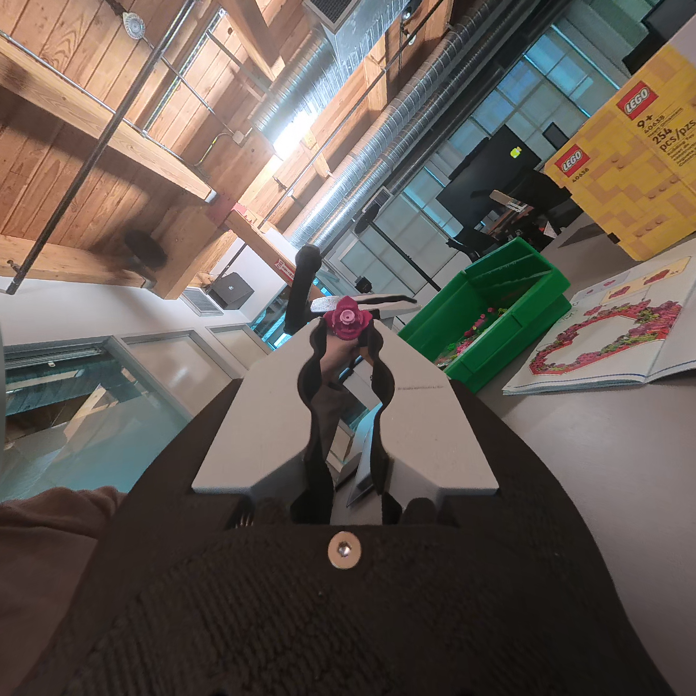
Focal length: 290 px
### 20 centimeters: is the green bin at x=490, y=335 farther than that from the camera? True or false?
true

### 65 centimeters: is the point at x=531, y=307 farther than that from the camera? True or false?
false

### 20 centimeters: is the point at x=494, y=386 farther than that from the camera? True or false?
true

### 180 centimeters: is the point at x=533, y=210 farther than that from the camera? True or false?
true

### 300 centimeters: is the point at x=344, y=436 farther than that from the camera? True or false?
true

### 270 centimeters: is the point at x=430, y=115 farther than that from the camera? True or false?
true

